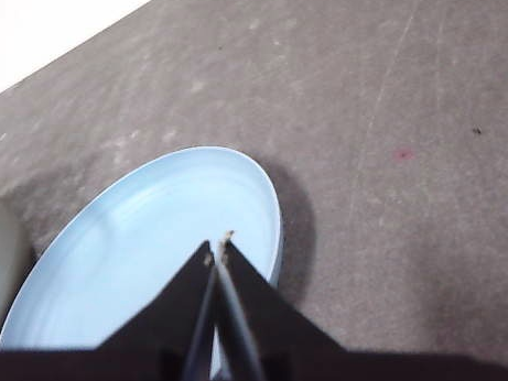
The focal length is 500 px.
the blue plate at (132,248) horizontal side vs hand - left
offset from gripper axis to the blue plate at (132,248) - left 2.3 in, then down 4.4 in
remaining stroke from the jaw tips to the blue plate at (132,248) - 7.2 in
